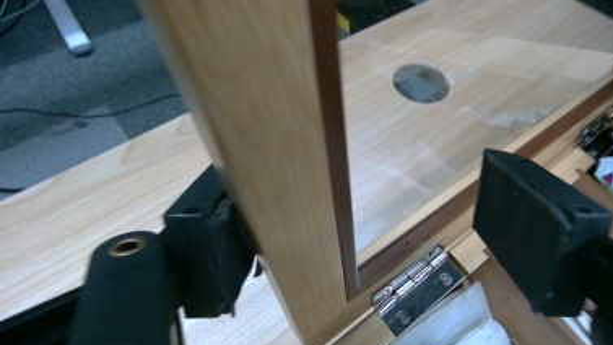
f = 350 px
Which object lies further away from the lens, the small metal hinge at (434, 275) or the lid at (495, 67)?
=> lid
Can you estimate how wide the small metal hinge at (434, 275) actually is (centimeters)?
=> 1.7
